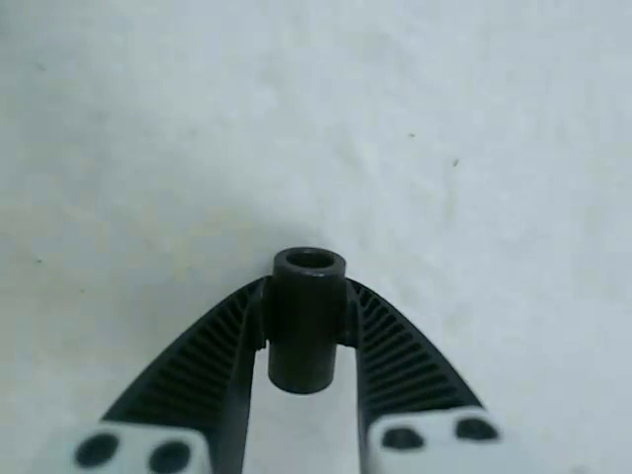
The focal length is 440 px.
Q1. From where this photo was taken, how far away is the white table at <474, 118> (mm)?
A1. 120

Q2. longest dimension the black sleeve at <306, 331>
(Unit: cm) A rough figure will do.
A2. 4

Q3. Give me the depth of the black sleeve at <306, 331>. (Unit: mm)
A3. 119

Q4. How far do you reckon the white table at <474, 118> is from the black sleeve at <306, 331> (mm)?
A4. 73

